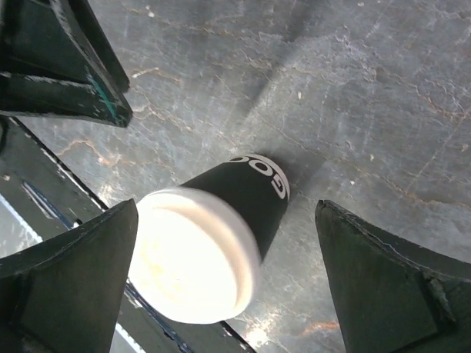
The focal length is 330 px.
With respect to the fingers, the smooth white plastic lid is located on the left.
